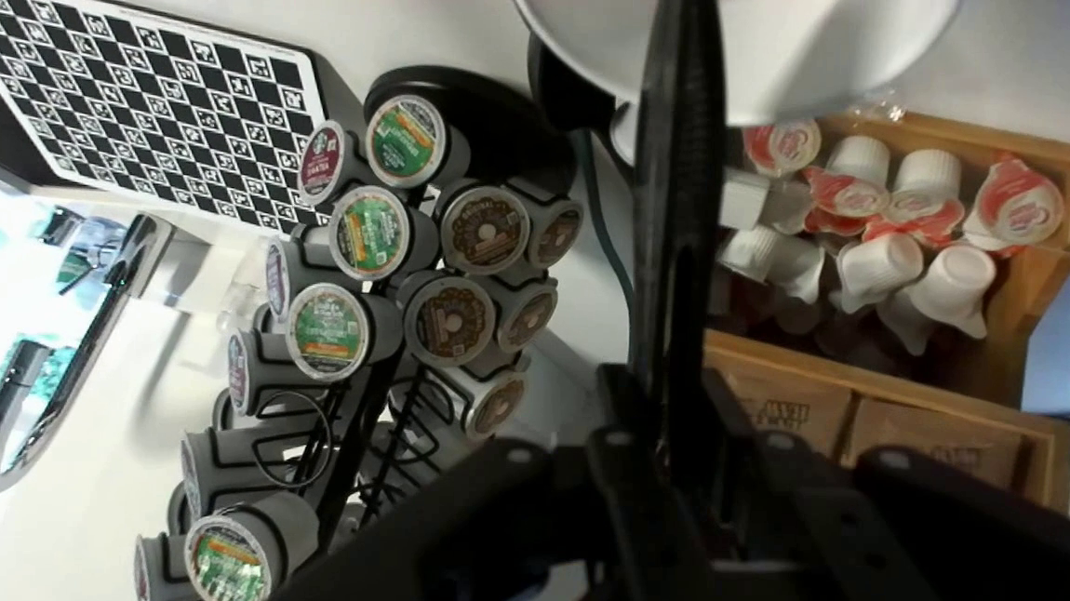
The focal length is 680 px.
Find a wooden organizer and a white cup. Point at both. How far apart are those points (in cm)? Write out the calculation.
Wooden organizer: pixel (737, 354), depth ≈ 29.9 cm
White cup: pixel (948, 291), depth ≈ 34.4 cm
Offset across the image ≈ 12.3 cm
Depth offset = 34.4 − 29.9 = 4.5 cm
Straight-line distance = √(offset across the image² + depth offset²) = √(12.3² + 4.5²) = 13.1 cm
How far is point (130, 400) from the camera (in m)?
0.97
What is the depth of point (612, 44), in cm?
16.7
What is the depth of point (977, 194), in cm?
32.6
